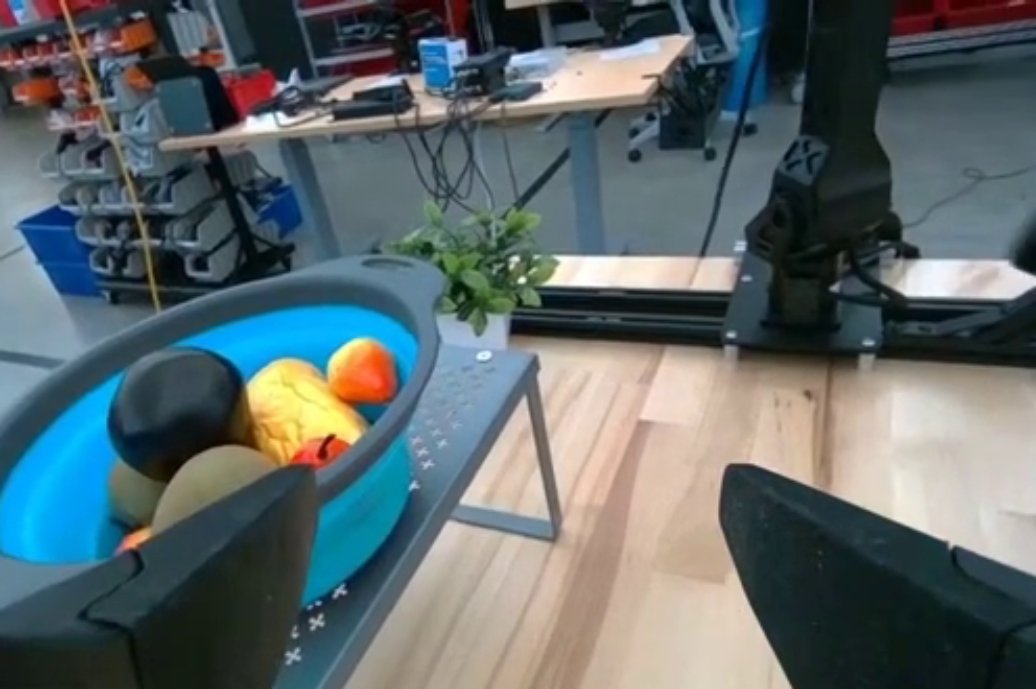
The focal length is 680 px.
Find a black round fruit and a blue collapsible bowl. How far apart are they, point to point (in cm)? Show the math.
Black round fruit: at (180, 399), depth ≈ 26.2 cm
Blue collapsible bowl: at (9, 531), depth ≈ 25.6 cm
Difference in the image plane ≈ 8.1 cm
Depth difference = 26.2 - 25.6 = 0.6 cm
Total distance = √(difference in the image plane² + depth difference²) = √(8.1² + 0.6²) = 8.1 cm
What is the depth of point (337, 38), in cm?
484.0
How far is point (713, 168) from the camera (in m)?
3.178
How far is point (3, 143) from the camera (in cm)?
539.1
